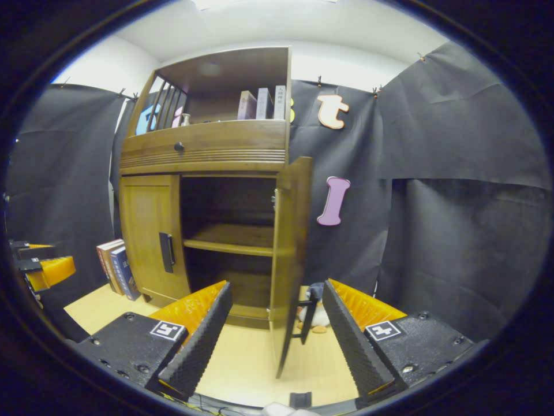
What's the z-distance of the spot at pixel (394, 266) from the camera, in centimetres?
55.5 centimetres
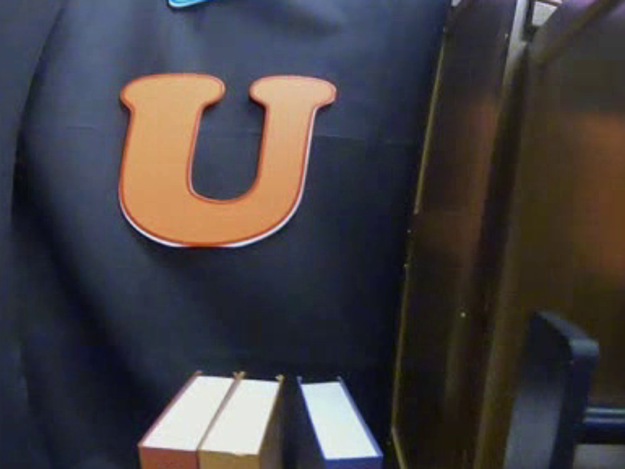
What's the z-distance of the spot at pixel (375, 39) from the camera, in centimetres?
56.5 centimetres
